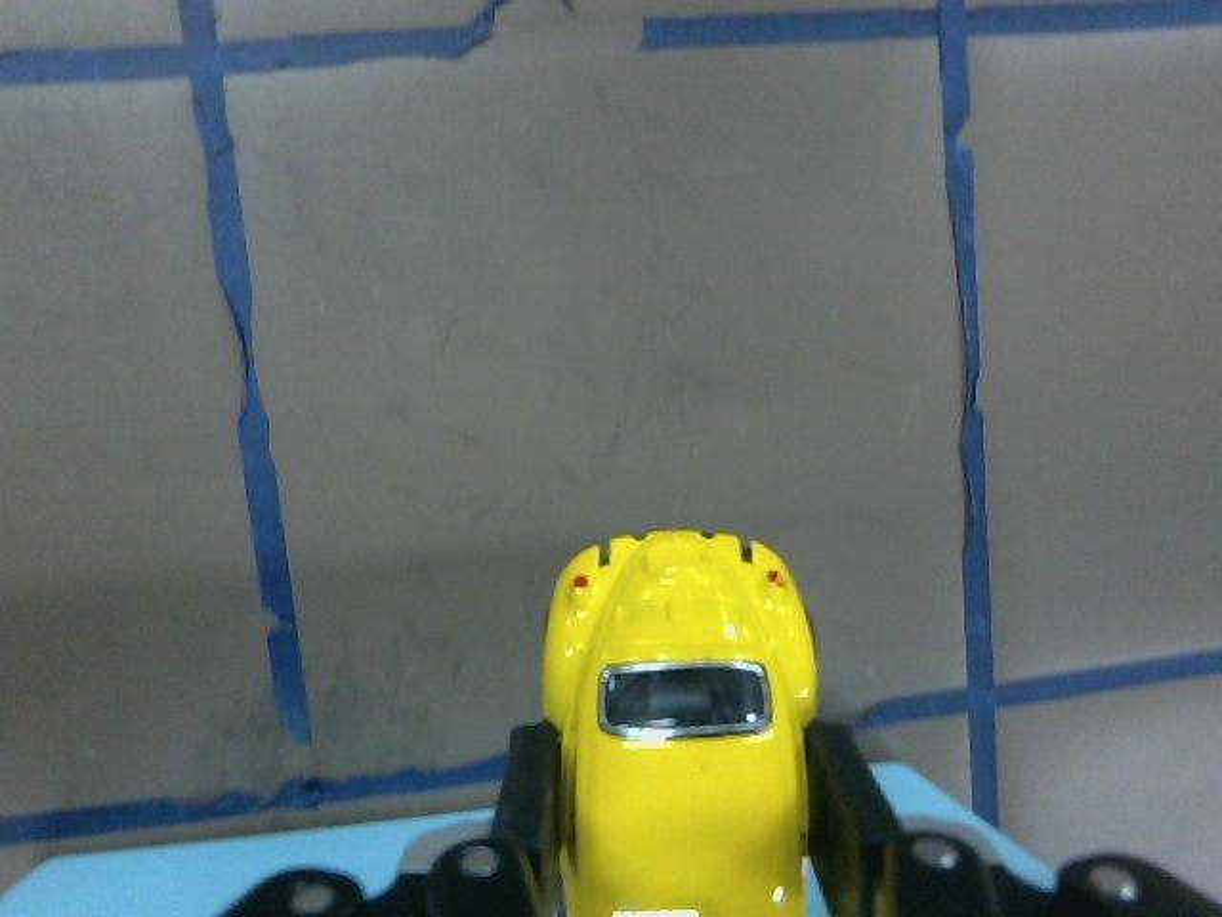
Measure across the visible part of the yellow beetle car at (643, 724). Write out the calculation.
Actual size ≈ 4.3 cm
Opposite edges: (550, 724), (808, 724)
Size in pixels = 808 - 550 = 258 px
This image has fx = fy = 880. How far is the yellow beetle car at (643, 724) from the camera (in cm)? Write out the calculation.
Depth = focal length * actual size / size in pixels = 880 * 4.3 / 258 = 14.7 cm
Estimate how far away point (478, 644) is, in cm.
29.8
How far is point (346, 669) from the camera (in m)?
0.294
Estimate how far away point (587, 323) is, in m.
0.292
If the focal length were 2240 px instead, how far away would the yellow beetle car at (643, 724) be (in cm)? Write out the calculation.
Depth = focal length * actual size / size in pixels = 2240 * 4.3 / 258 = 37.3 cm
